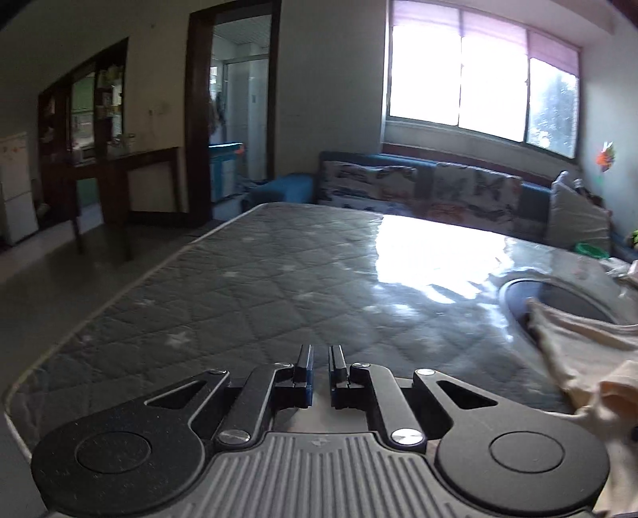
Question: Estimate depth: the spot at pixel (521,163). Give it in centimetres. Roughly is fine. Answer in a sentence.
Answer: By my estimate, the spot at pixel (521,163) is 213 cm from the camera.

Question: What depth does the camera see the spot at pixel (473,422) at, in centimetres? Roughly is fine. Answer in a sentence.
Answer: Looking through the camera, the spot at pixel (473,422) is about 6 cm away.

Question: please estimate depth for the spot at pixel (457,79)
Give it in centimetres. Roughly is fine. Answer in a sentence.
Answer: The spot at pixel (457,79) lies at roughly 207 cm from the camera.

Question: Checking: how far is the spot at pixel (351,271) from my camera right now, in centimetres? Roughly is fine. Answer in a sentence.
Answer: Measured from the camera, the spot at pixel (351,271) is 40 cm away.

